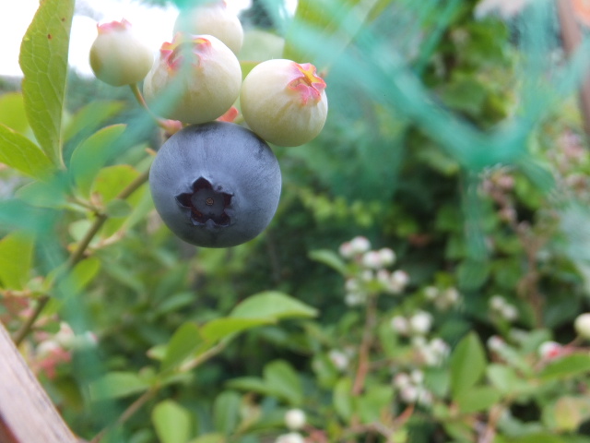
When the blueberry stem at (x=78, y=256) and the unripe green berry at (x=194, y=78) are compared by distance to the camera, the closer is the unripe green berry.
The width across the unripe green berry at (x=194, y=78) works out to 1 centimetre.
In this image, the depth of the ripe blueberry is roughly 10 centimetres.
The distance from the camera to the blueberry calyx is 10 centimetres.
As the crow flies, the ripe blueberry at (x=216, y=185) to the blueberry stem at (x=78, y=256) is 4 centimetres.
